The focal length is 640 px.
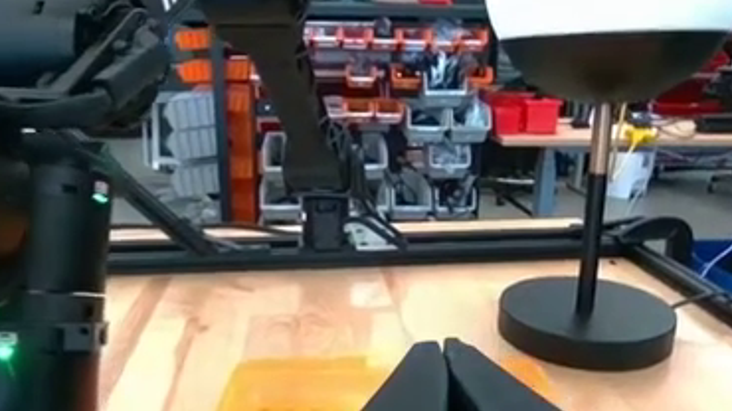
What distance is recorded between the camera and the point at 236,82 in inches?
105.22

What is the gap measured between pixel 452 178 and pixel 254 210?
0.85 meters

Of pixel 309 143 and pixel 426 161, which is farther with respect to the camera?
pixel 426 161

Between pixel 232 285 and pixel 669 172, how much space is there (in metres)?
4.33

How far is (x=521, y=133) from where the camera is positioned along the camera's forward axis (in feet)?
7.83

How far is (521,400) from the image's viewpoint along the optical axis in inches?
3.11

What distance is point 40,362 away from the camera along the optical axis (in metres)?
0.21

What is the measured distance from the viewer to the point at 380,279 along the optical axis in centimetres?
70.6

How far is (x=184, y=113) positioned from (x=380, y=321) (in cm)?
236.5

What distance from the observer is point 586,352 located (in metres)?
0.50

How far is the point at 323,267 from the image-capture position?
0.74 m

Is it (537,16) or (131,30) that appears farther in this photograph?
(537,16)

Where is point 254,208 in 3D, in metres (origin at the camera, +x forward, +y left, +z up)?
(2.678, 0.462, -0.017)

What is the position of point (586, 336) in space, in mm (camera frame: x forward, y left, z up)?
(510, -179, -107)

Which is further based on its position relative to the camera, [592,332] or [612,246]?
[612,246]

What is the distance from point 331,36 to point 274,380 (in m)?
1.97

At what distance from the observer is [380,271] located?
0.73 m

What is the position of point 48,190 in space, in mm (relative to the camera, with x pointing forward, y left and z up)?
(219, 107, 5)

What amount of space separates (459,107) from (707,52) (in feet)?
6.08

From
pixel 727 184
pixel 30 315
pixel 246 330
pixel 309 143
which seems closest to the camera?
pixel 30 315

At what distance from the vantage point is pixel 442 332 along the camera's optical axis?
1.885ft

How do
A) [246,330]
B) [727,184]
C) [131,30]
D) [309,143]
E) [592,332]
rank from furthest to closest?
[727,184], [309,143], [246,330], [592,332], [131,30]

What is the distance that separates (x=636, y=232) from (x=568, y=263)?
0.327 ft
